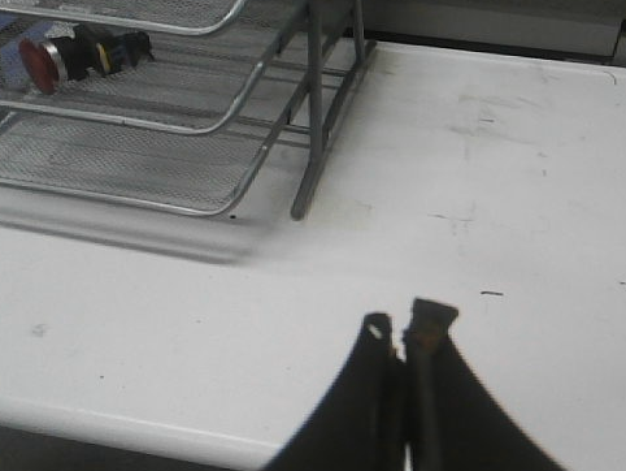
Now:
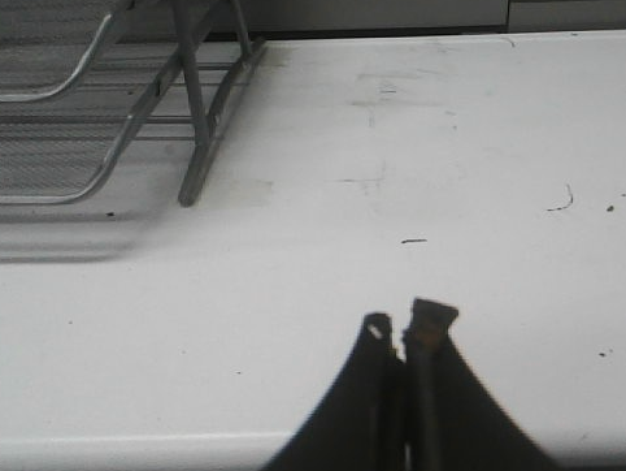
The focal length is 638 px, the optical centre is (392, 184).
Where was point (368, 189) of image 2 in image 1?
[456, 229]
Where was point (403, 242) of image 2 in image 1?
[482, 293]
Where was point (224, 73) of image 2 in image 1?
[340, 80]
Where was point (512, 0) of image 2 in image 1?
[622, 34]
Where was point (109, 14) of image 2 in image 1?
[260, 62]
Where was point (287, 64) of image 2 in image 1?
[395, 72]
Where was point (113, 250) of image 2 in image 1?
[234, 255]
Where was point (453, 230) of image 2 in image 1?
[529, 289]
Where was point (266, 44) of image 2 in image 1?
[377, 47]
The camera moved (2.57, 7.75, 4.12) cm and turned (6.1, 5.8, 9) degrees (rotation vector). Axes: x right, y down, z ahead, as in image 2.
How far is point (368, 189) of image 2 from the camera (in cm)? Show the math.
Match in image 1: (456, 229)
Lens distortion: small
Corrected for the turn = (456, 229) rotated by (-6.1, -5.8, -9) degrees = (403, 292)
Parallax in y = 292 − 189 = 103 px
Pixels from centre = 292 − 184 = 108 px
Depth = (focal length × move down − pixels from centre × move ahead) ÷ parallax = (638 × 7.75 − 108 × 4.12) ÷ 103 = (4944.5 − 444.96) ÷ 103 = 4499.54 ÷ 103 = 43.7 cm
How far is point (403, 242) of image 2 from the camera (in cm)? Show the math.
Match in image 1: (482, 293)
Lens distortion: small
Corrected for the turn = (482, 293) rotated by (-6.1, -5.8, -9) degrees = (440, 352)
Parallax in y = 352 − 242 = 110 px
Pixels from centre = 352 − 184 = 168 px
Depth = (focal length × move down − pixels from centre × move ahead) ÷ parallax = (638 × 7.75 − 168 × 4.12) ÷ 110 = (4944.5 − 692.16) ÷ 110 = 4252.34 ÷ 110 = 38.7 cm
